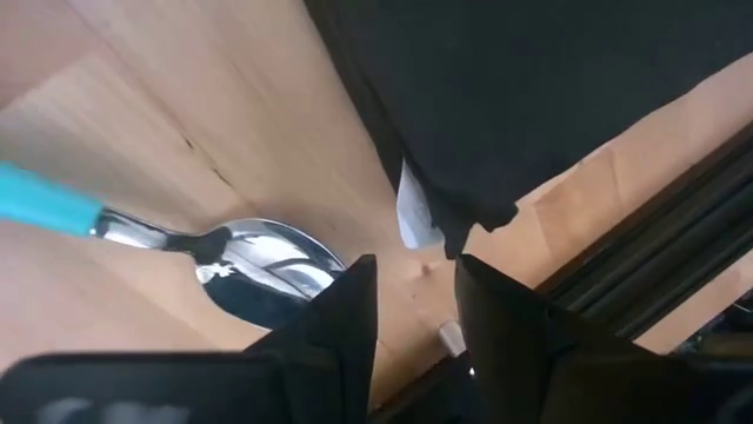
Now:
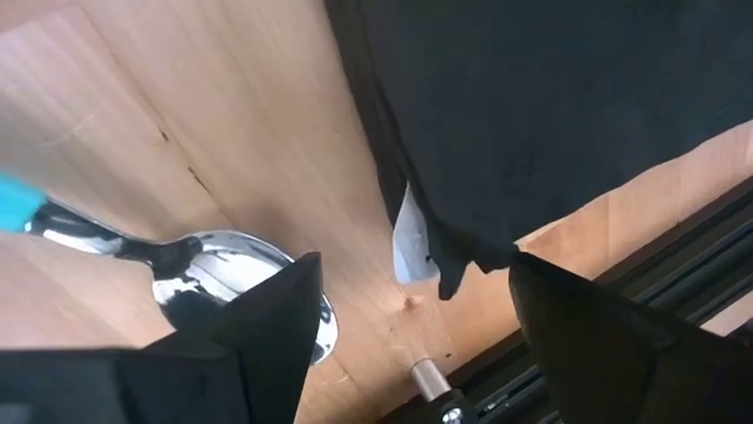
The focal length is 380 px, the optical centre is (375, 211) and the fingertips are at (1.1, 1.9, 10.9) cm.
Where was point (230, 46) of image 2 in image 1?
[229, 55]
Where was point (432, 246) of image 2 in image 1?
[434, 214]
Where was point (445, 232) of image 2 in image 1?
[445, 199]
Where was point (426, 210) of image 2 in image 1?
[424, 182]
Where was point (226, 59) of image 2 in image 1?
[228, 67]
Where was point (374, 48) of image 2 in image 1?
[356, 39]
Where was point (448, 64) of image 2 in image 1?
[428, 43]
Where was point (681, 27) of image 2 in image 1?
out of view
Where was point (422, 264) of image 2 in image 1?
[428, 231]
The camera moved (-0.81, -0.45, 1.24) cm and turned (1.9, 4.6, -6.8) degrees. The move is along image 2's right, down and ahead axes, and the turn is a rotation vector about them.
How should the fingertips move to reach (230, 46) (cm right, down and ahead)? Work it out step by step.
Match in image 1: (229, 55)
Lens distortion: small, but the parallax is too slight for a reliable depth
Estimated depth ≈ 9.1 cm
Right of the camera = (x - centre x) · depth / focal length = (230 - 375) · 9.1 / 380 = -3.5 cm
Down from the camera = (y - centre y) · depth / focal length = (46 - 211) · 9.1 / 380 = -4.0 cm
Offset = (right, down, depth) - fingertips = (-3.5, -4.0, 9.1) - (1.1, 1.9, 10.9) = (-4.6, -5.9, -1.8) cm
Between the fingers? no
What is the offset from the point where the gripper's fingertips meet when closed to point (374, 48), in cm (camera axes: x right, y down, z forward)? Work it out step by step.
Match in image 1: (356, 39)
Lens distortion: small
With the camera's turn undone = (356, 39) rotated by (-1.9, -4.6, 6.8) degrees = (345, 50)
Disparity in x = 345 - 374 = -29 px
Pixels from centre = 345 - 375 = -30 px
Depth = (focal length · move right - pixels from centre · move ahead) / disparity = (380 · (-0.81) - (-30) · 1.24) / (-29) = (-307.8 - (-37.2)) / (-29) = -270.6 / (-29) = 9.3 cm
Right of the camera = (x - centre x) · depth / focal length = (374 - 375) · 9.3 / 380 = 0.0 cm
Down from the camera = (y - centre y) · depth / focal length = (48 - 211) · 9.3 / 380 = -4.0 cm
Offset = (right, down, depth) - fingertips = (0.0, -4.0, 9.3) - (1.1, 1.9, 10.9) = (-1.1, -5.9, -1.6) cm
Between the fingers? no
